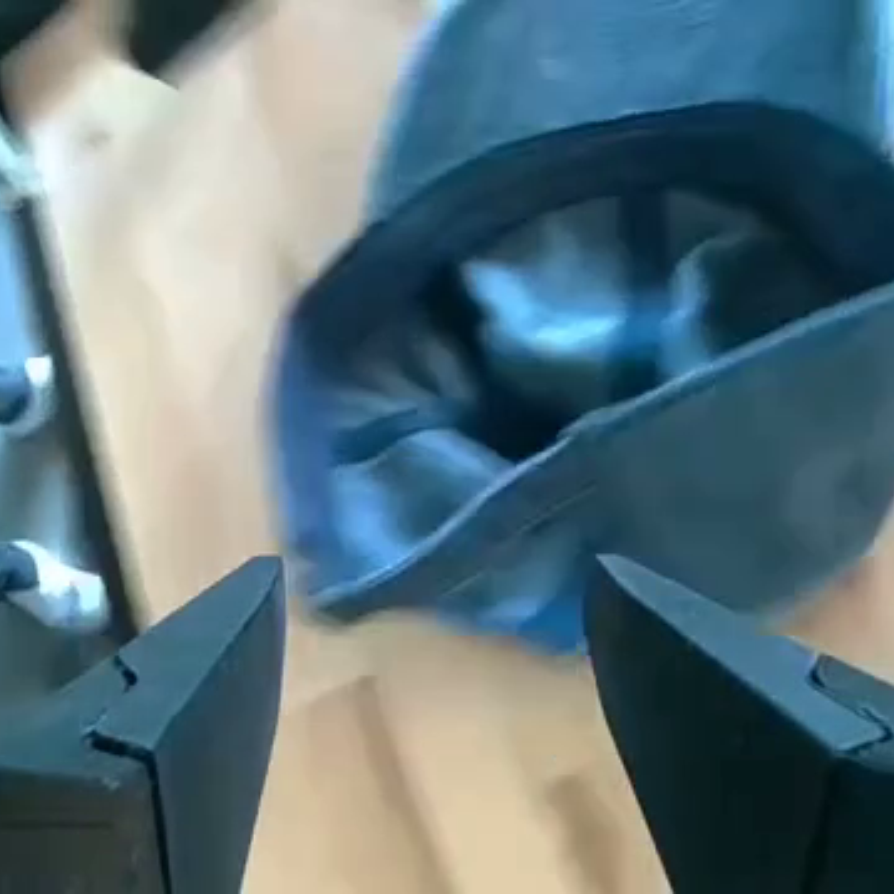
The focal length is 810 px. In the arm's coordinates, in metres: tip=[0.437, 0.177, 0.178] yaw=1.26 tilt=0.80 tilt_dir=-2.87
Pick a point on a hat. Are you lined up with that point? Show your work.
Hat: at (632, 373)
Going straight down, the gripper lands at: (677, 643)
Gap right in the picture ≈ -0.002 m
Gap up in the picture ≈ 0.084 m
Picture right, in the arm's axes = (cos(yaw), sin(yaw)) = (cos(1.26), sin(1.26)) = (0.306, 0.952)
Picture up, in the arm's axes = (-sin(yaw), cos(yaw)) = (-0.952, 0.306)
Move = gap right * picture right + gap up * picture up = -0.002 * (0.306, 0.952) + 0.084 * (-0.952, 0.306) = (-0.081, 0.024) m
Target = tip + move = (0.437, 0.177) + (-0.081, 0.024) = (0.356, 0.201) m
Distance to move = sqrt((-0.081)^2 + 0.024^2) = 0.084 m
Lined up (within 0.02 m)? 0.084 >= 0.02, so no
